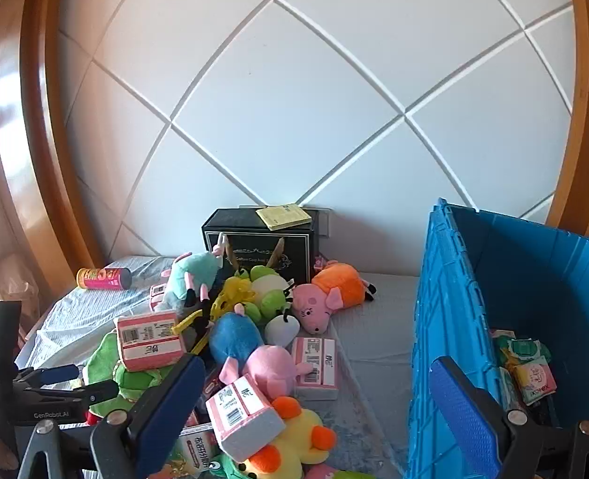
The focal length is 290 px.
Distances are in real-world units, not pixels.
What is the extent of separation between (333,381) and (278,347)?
0.117 meters

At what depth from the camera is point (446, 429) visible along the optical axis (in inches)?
7.57

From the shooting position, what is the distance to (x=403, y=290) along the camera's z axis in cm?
72.9

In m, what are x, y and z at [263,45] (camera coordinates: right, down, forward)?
(-0.080, -0.464, 0.575)

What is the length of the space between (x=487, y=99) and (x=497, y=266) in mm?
397

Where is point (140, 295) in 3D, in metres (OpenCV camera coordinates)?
(-0.462, 0.154, 0.765)

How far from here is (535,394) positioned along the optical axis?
0.342 m

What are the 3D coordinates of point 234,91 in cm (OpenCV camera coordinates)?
(-15.2, -37.1, 64.6)

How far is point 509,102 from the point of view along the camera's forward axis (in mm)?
501

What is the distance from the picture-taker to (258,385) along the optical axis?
0.414 meters

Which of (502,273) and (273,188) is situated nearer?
(502,273)

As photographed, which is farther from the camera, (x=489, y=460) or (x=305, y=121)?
(x=305, y=121)

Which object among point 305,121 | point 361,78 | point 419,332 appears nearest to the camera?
point 419,332

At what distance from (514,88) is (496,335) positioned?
0.610 meters

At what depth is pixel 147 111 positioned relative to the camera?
702mm

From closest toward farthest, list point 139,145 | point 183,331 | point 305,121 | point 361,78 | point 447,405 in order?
point 447,405 < point 183,331 < point 361,78 < point 305,121 < point 139,145

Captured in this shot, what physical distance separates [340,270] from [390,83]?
0.462 metres

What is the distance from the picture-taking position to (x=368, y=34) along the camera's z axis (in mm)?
518

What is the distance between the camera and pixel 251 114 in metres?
0.669

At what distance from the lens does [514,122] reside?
520 mm

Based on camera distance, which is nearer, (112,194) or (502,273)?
(502,273)

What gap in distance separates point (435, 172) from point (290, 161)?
1.188 ft

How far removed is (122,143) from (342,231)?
737mm
